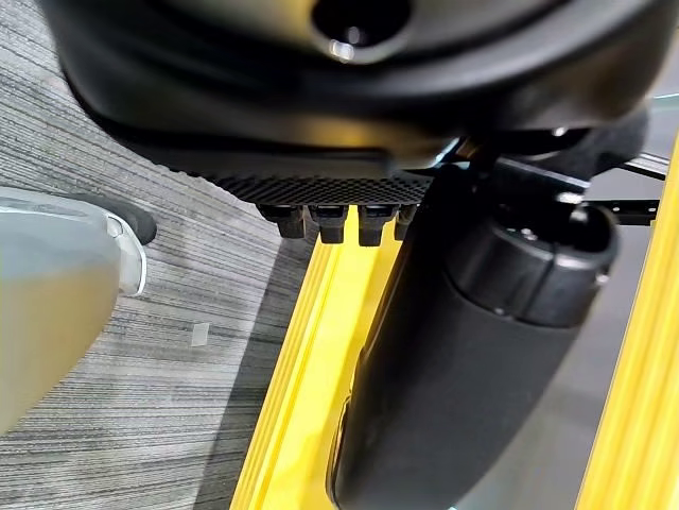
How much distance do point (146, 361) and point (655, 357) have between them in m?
0.635

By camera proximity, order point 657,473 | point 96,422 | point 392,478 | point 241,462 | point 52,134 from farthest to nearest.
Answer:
point 241,462
point 96,422
point 52,134
point 657,473
point 392,478

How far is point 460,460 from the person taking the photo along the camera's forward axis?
7.6 centimetres

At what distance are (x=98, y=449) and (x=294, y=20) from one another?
67.8cm

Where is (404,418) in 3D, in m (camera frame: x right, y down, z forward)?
(0.011, 0.032, 0.071)

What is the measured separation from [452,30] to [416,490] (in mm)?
97

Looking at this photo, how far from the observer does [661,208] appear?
25.2cm

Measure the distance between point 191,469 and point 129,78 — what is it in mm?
725

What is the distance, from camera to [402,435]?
0.241 ft

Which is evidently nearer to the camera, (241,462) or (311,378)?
(311,378)

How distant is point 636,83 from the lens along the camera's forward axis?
0.044 metres

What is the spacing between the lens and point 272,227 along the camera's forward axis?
619 millimetres

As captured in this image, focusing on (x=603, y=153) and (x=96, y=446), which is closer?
(x=603, y=153)

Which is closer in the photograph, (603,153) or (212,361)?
(603,153)

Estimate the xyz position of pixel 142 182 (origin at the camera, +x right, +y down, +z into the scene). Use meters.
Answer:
(-0.320, -0.135, 0.485)

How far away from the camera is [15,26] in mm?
380

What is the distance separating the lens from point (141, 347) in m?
0.516

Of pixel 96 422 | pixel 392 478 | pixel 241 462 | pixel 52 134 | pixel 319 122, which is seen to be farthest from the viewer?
pixel 241 462

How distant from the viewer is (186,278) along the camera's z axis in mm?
540

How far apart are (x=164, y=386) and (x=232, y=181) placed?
59.3 cm

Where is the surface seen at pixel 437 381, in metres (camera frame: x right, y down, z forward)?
(0.017, 0.022, 0.065)

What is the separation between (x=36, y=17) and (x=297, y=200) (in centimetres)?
58.3

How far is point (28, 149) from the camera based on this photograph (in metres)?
0.408
